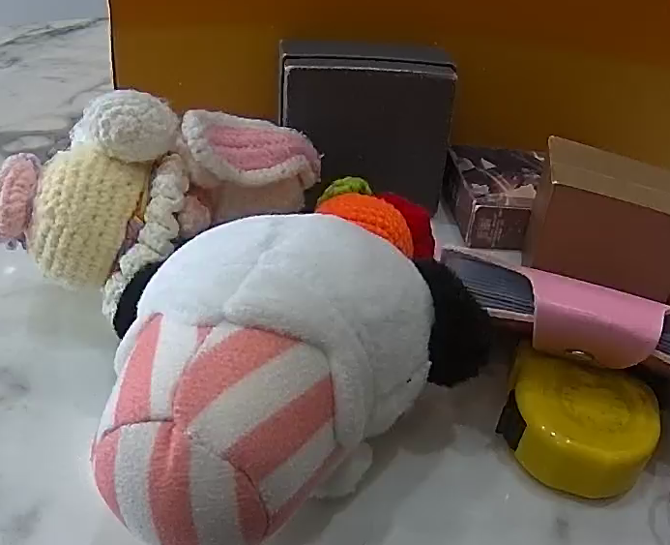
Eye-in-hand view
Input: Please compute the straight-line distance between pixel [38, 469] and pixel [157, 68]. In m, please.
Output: 0.187 metres.
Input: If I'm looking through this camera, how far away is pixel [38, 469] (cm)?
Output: 19.9 centimetres.
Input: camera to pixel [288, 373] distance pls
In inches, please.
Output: 6.2 inches.
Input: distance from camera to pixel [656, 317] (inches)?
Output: 7.8 inches.
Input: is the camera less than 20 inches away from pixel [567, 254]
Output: Yes.
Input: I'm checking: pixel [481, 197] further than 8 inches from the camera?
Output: Yes.
